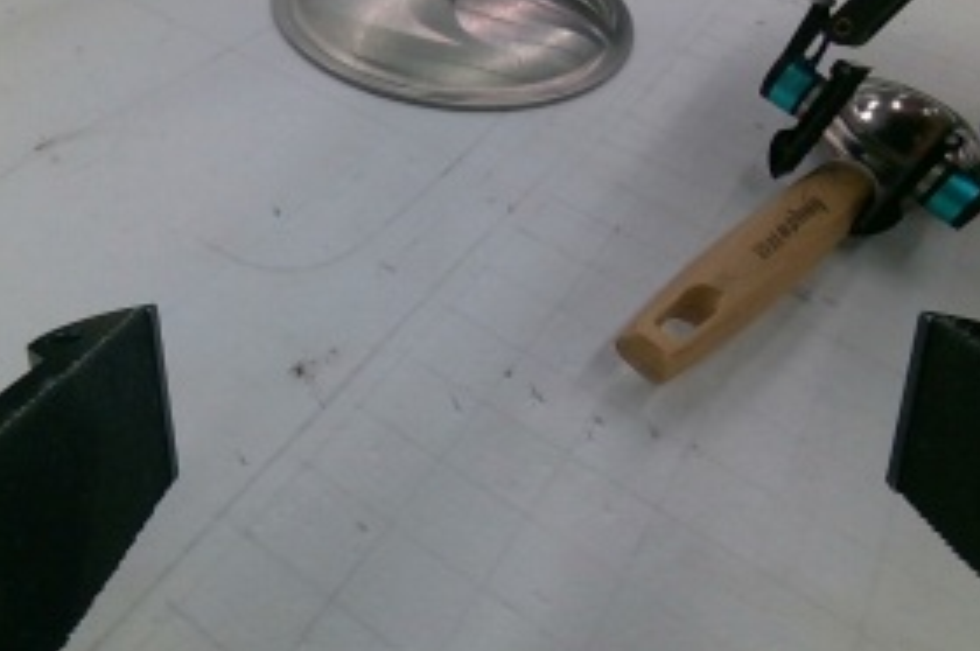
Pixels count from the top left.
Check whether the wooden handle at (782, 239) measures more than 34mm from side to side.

no

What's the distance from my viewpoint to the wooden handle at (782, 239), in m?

0.213

